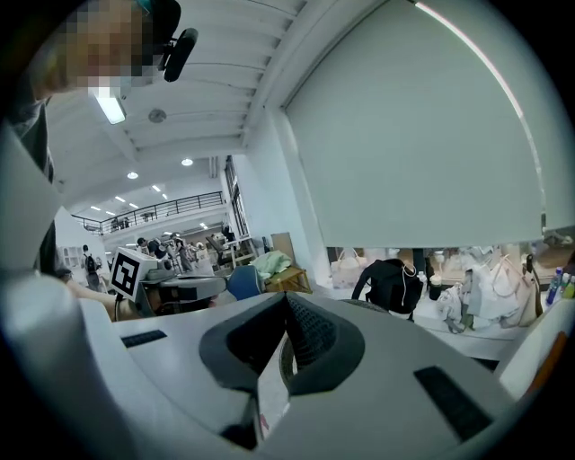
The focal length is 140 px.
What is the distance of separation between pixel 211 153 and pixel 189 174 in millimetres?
5062

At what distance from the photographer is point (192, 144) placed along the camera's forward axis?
1.80m

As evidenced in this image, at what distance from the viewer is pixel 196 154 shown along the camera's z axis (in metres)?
1.89

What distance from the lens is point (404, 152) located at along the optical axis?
1.947 ft

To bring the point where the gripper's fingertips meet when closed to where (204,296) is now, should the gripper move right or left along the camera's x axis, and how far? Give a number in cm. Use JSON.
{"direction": "left", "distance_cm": 11.3}

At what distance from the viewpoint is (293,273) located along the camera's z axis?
1.12 m

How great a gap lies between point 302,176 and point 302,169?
9.0 cm

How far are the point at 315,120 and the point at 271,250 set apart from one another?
6.420 feet

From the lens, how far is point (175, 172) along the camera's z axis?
513.9 centimetres

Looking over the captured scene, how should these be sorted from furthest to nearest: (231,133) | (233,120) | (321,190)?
(231,133), (233,120), (321,190)

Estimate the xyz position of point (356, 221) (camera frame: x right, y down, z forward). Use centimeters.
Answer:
(57.4, -5.2, 104.9)

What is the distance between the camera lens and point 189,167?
17.787 feet

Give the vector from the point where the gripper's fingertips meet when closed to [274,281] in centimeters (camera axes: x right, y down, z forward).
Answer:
(-9.6, 39.4, 96.7)

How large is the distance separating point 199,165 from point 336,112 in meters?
7.05

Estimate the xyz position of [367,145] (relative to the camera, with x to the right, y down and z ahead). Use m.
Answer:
(0.567, -0.579, 0.778)

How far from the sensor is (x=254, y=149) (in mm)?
1958

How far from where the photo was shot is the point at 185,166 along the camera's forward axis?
5.32 m

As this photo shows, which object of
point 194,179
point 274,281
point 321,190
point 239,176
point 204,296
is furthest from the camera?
point 194,179

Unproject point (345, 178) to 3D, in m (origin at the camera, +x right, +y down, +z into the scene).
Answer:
(0.481, -0.406, 1.026)

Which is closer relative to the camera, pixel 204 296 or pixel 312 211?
pixel 204 296

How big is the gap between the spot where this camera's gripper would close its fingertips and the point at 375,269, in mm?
810

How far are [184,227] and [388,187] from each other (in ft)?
25.21

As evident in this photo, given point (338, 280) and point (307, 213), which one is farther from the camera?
point (307, 213)

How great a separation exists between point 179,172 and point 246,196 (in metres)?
5.22

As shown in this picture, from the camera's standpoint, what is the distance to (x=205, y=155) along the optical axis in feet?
6.62

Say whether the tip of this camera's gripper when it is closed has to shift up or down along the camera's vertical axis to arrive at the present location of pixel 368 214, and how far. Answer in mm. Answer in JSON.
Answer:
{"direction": "up", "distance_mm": 155}

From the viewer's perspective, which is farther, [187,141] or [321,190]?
[187,141]
